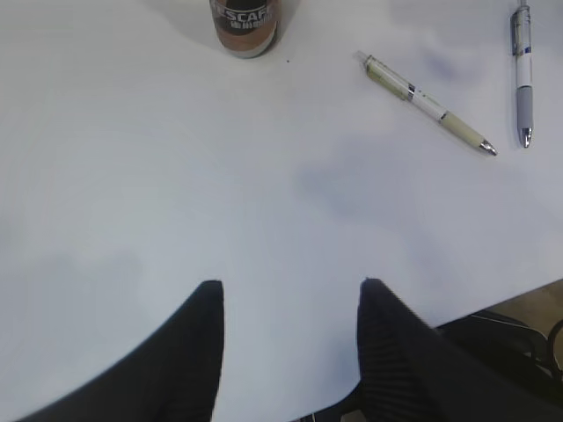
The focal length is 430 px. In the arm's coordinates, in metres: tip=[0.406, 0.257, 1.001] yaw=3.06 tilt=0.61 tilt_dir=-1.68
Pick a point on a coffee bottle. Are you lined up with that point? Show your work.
Coffee bottle: pixel (246, 22)
Spot straight below the gripper: (281, 308)
Offset right in the image ≈ -0.030 m
Offset up in the image ≈ 0.214 m
Image right, in the arm's axes = (cos(yaw), sin(yaw)) = (cos(3.06), sin(3.06)) = (-0.997, 0.082)
Image up, in the arm's axes = (-sin(yaw), cos(yaw)) = (-0.082, -0.997)
Move = offset right · image right + offset up · image up = -0.030 · (-0.997, 0.082) + 0.214 · (-0.082, -0.997) = (0.012, -0.216) m
New position = tip + move = (0.406, 0.257) + (0.012, -0.216) = (0.418, 0.041) m
Distance to move = √(0.012² + (-0.216)²) = 0.216 m
Lined up (within 0.02 m)? 0.216 ≥ 0.02, so no
